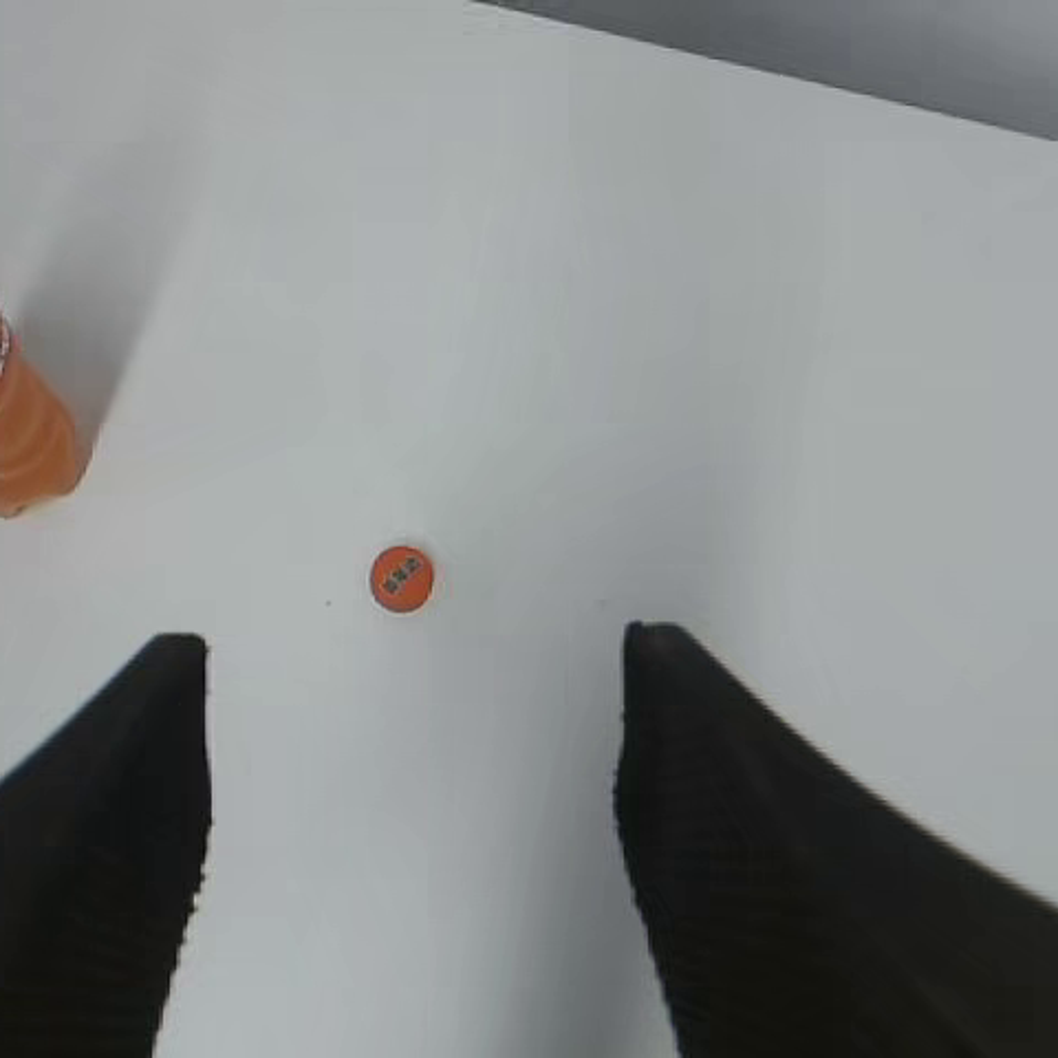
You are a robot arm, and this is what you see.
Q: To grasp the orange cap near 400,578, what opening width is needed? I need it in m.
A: 0.03 meters
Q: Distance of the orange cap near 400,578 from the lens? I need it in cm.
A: It's roughly 49 centimeters from the lens.
